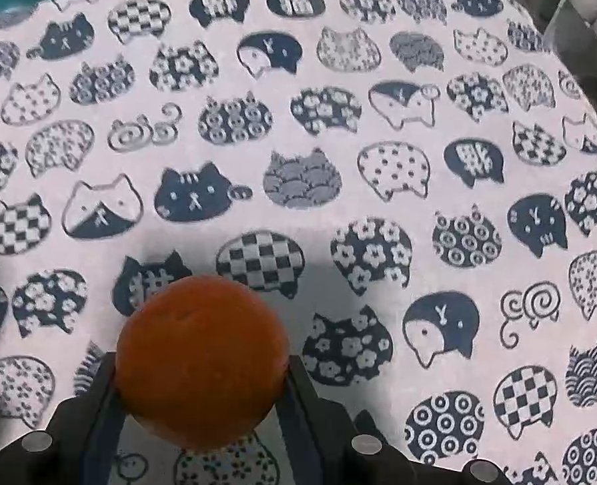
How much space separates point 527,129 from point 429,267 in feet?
0.398

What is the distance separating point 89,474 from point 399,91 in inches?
9.68

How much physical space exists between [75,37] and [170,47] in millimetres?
67

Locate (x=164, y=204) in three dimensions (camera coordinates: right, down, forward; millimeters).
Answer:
(-66, -19, 196)

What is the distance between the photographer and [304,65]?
23.6cm

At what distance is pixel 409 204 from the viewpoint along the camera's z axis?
0.210 metres

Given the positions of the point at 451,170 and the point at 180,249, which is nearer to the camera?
the point at 180,249

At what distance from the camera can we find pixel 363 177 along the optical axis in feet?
0.703

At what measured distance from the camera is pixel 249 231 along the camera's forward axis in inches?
7.69

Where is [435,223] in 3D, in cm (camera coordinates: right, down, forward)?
(7.2, -1.0, 20.6)

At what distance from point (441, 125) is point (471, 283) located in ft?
0.315

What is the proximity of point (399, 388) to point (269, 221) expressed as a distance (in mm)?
99

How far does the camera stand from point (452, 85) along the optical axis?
0.794 feet

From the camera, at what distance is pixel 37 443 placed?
0.200 feet

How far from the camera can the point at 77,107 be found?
0.686 ft

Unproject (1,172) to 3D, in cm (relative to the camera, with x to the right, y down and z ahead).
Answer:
(-16.6, -4.3, 18.8)

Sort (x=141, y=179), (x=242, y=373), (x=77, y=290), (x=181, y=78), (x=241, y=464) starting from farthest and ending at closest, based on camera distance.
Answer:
(x=181, y=78)
(x=141, y=179)
(x=77, y=290)
(x=241, y=464)
(x=242, y=373)

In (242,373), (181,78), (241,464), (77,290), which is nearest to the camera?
(242,373)

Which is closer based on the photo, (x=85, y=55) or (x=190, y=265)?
(x=190, y=265)

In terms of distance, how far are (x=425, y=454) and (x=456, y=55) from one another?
24.2cm

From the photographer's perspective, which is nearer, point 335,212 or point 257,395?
point 257,395

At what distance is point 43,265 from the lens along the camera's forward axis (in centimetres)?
17.4

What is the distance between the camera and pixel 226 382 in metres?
0.090
